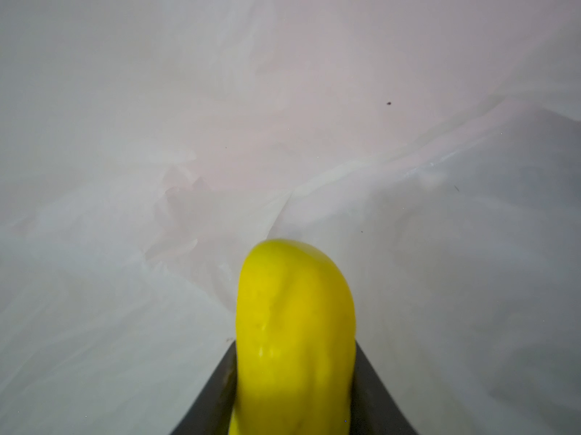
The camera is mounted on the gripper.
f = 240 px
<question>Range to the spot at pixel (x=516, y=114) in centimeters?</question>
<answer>16.3cm from the camera.</answer>
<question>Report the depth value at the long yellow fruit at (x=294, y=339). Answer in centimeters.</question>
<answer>The depth is 6.6cm.</answer>
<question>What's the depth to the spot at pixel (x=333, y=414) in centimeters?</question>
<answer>The camera is 6.7cm from the spot at pixel (x=333, y=414).</answer>
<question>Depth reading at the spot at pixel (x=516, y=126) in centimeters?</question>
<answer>It's roughly 16.0cm from the lens.</answer>
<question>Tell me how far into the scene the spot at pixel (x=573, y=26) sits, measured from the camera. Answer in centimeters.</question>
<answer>About 16.0cm.</answer>
